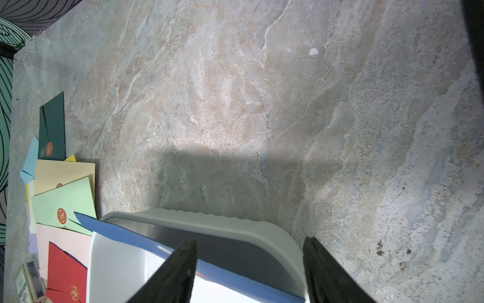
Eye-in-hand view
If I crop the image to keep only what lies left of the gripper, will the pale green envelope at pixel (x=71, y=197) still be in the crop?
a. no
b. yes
b

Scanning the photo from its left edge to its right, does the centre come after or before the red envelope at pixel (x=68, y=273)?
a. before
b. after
b

